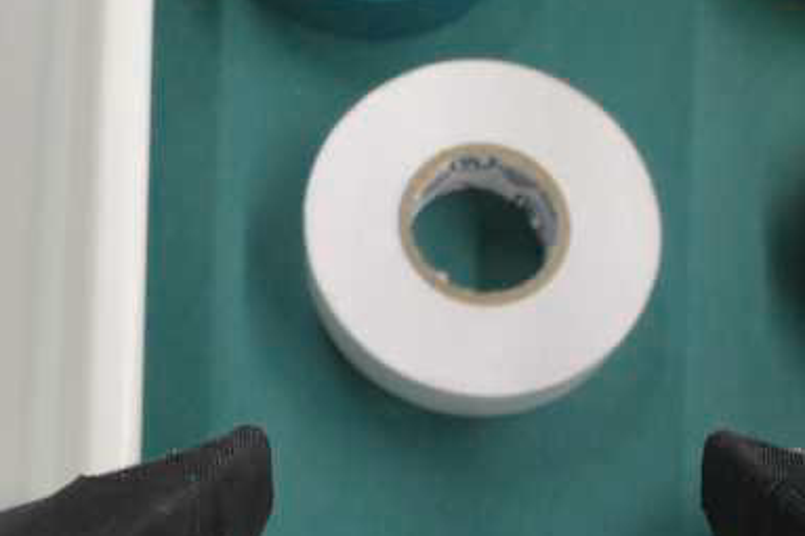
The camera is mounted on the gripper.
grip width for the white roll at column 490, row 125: 0.07 meters
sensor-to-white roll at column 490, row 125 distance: 0.29 meters
